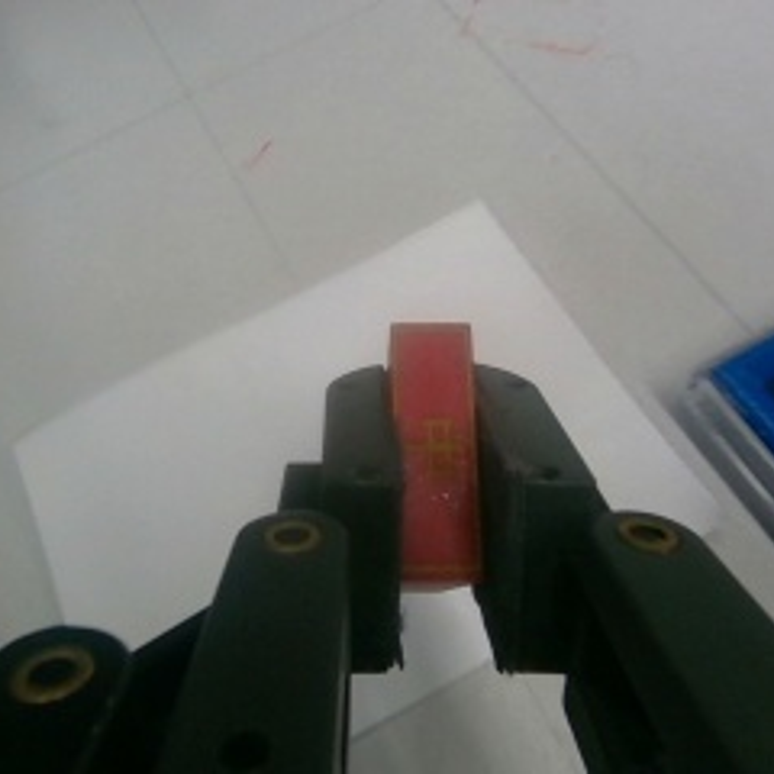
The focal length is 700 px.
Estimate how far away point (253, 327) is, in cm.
19.4
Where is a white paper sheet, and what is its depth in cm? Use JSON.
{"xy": [153, 466], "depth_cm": 18.2}
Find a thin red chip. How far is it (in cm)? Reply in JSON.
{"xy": [427, 346], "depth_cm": 9.6}
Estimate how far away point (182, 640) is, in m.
0.068
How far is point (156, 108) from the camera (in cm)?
23.9
